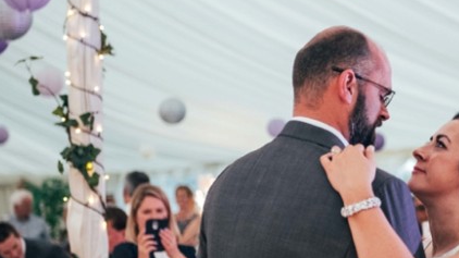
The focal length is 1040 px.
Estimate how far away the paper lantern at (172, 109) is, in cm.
1010.9
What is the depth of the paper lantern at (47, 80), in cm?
869.5
